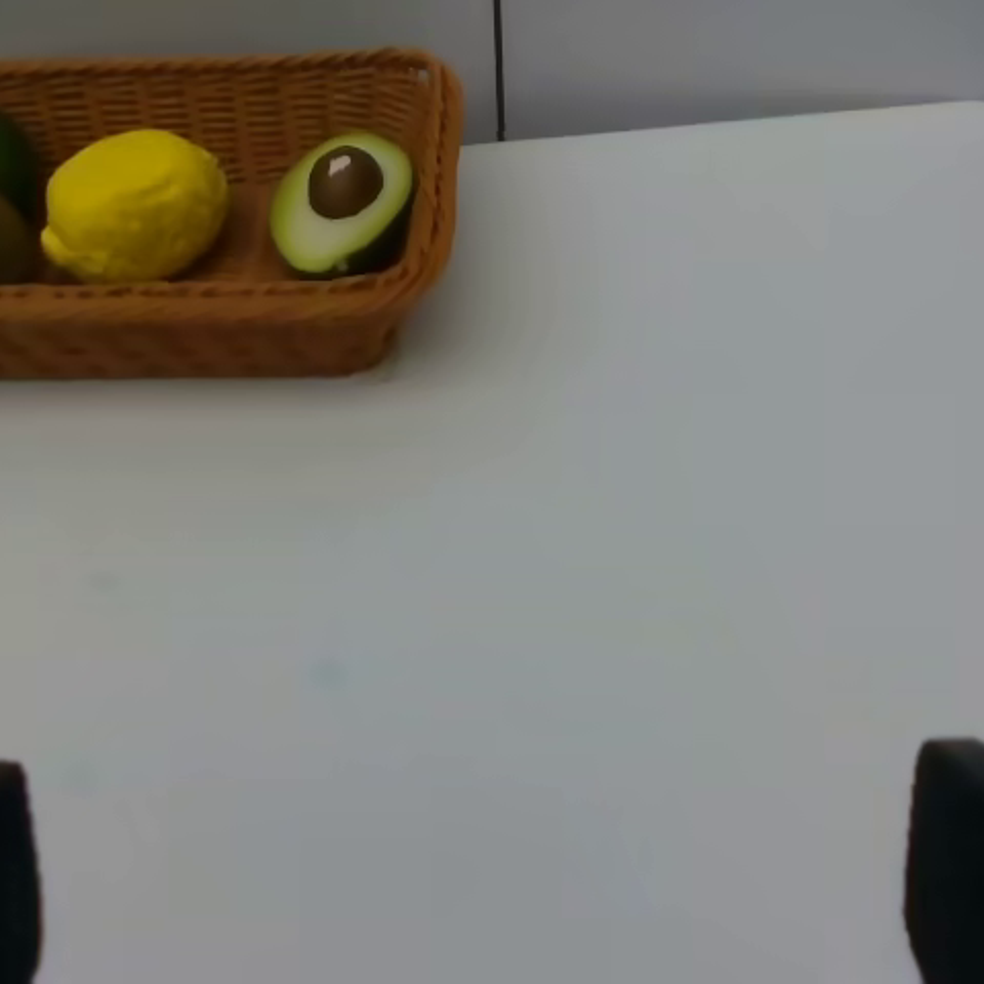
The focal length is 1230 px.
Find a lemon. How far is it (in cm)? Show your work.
Position in the image: (136, 203)
Edge pixels: (48, 206), (226, 206)
Size in the image = 226 − 48 = 178 px
Physical size ≈ 7.8 cm
Depth = focal length × physical size / size in the image = 1230 × 7.8 / 178 = 53.9 cm
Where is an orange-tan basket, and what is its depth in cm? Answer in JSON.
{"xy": [236, 316], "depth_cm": 47.5}
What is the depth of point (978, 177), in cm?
59.9
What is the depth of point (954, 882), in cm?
10.9
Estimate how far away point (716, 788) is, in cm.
40.2
